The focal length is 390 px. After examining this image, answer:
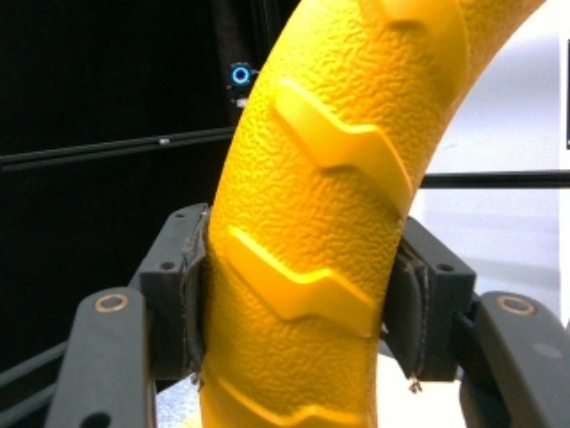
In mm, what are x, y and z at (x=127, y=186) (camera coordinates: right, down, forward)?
(-483, -84, 1150)

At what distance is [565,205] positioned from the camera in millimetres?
1537

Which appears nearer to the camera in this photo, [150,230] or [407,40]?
[407,40]

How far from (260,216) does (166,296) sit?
0.02 meters

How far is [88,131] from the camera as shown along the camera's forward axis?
106.3 cm

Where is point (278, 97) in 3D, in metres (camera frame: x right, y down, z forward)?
(-0.001, -0.021, 0.069)

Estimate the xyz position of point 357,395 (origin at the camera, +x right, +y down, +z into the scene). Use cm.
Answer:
(1.4, 3.6, 7.8)

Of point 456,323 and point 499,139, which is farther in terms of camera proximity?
point 499,139

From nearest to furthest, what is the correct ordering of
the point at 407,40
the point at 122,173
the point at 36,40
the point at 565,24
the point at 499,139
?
the point at 407,40 → the point at 36,40 → the point at 122,173 → the point at 565,24 → the point at 499,139

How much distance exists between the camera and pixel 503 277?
5.431ft

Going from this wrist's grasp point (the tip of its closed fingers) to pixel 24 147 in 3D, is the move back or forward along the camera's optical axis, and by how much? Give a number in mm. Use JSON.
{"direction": "forward", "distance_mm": 823}

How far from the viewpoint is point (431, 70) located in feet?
0.22

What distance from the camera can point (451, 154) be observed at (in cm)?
159.8

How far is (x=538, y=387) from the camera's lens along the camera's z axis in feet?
0.18

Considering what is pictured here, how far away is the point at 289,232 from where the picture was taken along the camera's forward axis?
0.07 m

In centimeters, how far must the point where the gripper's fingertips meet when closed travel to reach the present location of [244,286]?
4.0

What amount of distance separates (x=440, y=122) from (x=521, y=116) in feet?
5.24

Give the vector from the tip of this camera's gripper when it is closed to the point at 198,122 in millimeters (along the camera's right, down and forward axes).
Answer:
(-307, -330, 1236)

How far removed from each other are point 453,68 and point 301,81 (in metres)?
0.03

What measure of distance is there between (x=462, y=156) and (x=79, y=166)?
4.517 ft

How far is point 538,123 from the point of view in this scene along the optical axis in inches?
54.63

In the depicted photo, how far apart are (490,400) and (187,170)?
1.30m

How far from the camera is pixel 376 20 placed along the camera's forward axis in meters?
0.06

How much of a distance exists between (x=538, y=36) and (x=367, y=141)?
1629 millimetres

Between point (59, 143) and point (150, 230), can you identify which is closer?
point (59, 143)

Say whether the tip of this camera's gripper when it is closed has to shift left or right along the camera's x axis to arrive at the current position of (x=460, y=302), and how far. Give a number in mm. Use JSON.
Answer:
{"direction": "right", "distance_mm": 33}

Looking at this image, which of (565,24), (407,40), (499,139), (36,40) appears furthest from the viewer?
(499,139)
